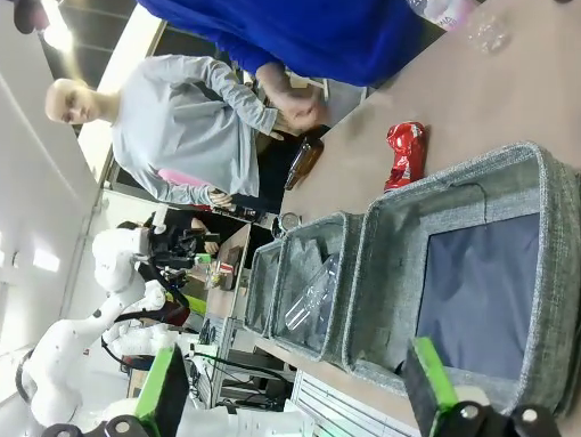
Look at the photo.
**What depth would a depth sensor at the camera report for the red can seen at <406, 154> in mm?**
593 millimeters.

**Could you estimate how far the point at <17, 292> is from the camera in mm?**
3137 millimeters.

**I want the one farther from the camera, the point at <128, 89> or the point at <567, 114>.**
The point at <128, 89>.

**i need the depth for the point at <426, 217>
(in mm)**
517 millimeters.

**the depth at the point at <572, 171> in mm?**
302 millimeters.

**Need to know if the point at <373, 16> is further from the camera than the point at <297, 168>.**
No.

